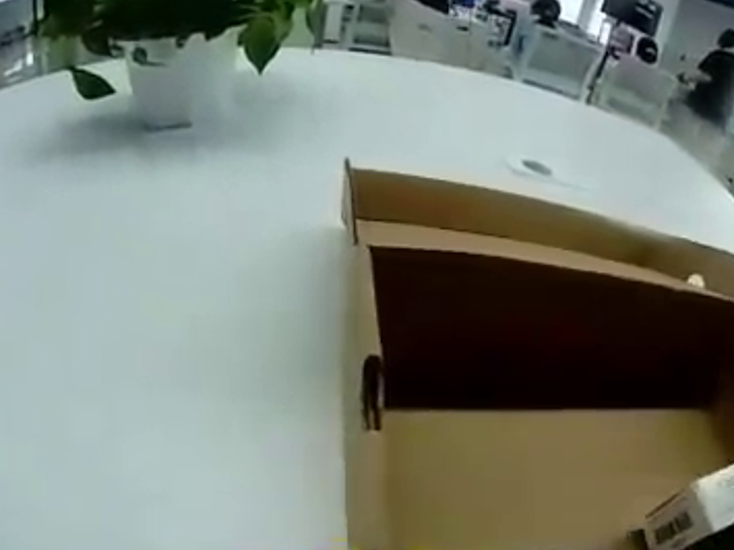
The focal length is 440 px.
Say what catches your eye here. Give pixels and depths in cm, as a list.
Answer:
- open brown cardboard shoe box (530, 476): 20.4 cm
- white table (75, 352): 23.4 cm

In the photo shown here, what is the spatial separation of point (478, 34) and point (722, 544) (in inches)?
122.92

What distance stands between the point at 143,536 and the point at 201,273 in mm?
188

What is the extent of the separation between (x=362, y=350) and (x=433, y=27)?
2850 mm

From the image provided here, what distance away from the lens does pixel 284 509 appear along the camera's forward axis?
18.2 cm

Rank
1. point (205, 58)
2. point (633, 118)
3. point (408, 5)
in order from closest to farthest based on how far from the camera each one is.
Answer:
point (205, 58) < point (408, 5) < point (633, 118)

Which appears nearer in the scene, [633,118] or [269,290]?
[269,290]

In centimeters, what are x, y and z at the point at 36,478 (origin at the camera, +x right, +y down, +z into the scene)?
(-18.3, 9.9, 16.6)

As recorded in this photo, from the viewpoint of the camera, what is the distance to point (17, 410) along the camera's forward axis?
0.637 ft

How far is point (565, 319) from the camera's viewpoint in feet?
0.726

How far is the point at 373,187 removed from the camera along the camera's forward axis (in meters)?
0.331

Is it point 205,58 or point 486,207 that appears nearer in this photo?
point 486,207

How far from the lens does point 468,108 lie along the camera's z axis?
697 millimetres

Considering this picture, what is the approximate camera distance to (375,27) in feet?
8.788

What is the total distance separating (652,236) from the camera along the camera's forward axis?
0.356 meters

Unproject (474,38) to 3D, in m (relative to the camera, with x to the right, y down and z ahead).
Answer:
(0.701, -1.663, 2.624)

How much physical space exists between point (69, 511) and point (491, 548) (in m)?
0.215

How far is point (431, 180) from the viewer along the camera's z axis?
1.097 ft
